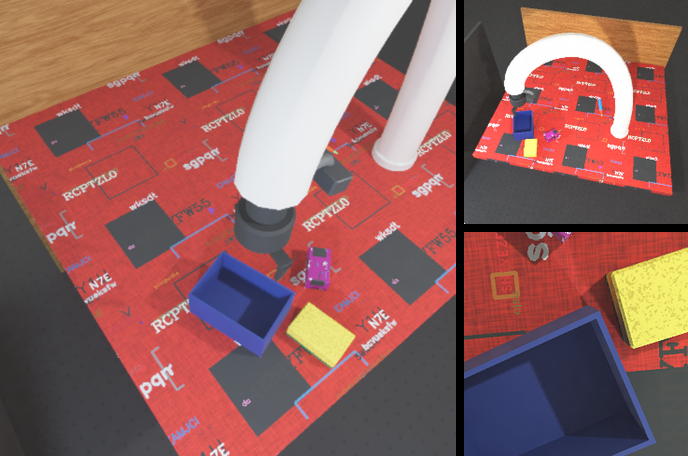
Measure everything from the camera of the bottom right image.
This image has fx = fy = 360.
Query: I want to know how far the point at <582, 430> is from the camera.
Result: about 29.3 cm
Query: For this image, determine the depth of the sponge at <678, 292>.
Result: about 25.8 cm
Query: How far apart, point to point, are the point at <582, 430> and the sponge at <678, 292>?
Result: about 12.9 cm
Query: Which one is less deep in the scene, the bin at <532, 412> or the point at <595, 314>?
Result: the point at <595, 314>
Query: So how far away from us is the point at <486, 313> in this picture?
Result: about 27.8 cm
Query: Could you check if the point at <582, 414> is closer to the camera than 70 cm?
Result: yes
